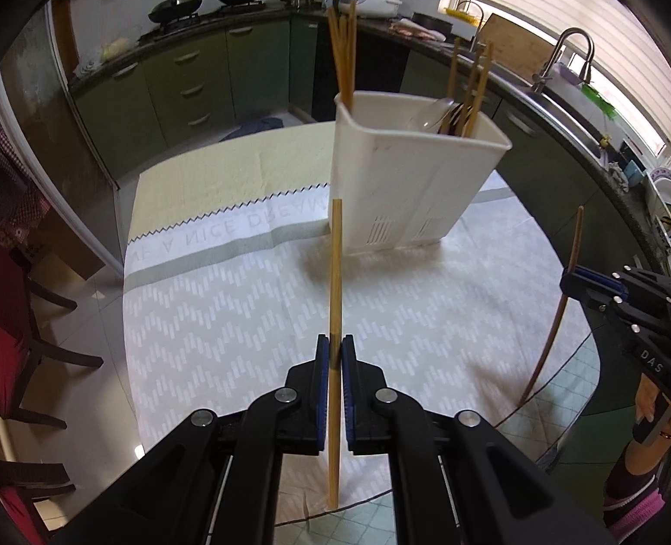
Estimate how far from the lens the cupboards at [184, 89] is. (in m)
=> 1.026
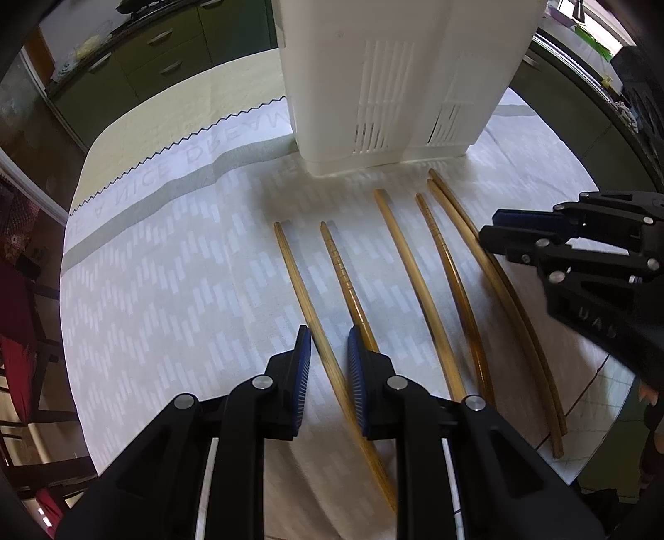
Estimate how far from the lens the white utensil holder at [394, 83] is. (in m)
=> 0.096
